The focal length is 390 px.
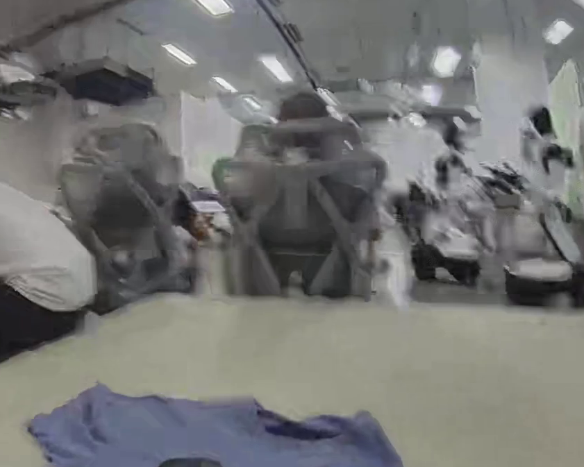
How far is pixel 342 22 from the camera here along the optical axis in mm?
6748

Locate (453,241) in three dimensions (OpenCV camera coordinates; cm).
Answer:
(165.1, 4.0, 389.0)

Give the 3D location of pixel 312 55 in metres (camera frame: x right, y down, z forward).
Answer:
(0.554, -3.510, 7.495)

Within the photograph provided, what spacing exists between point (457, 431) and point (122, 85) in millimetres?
7094

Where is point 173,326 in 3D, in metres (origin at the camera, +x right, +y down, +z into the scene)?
(-0.337, 0.266, 1.074)

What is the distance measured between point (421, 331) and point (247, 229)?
0.589 m

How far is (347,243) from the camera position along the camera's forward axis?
121.1cm

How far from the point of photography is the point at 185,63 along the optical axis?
23.257 ft

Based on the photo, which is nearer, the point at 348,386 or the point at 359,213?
the point at 348,386

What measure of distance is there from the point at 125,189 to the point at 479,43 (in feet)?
19.187

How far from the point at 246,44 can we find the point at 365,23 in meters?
2.193

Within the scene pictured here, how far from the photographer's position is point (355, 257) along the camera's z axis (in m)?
1.240

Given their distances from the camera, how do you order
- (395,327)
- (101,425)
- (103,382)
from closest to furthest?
(101,425) → (103,382) → (395,327)

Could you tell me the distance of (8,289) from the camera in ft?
2.762

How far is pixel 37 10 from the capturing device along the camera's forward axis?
188.48 inches

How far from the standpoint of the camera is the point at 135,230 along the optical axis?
1.425m

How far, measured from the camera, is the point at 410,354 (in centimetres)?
84.8

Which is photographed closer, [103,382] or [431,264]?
[103,382]

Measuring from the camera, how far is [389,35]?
6.875 m

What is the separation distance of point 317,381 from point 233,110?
772.8cm

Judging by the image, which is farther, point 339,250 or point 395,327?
point 339,250

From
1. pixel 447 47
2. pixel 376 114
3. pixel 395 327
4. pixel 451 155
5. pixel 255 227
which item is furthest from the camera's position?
pixel 376 114

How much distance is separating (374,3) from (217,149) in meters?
3.966
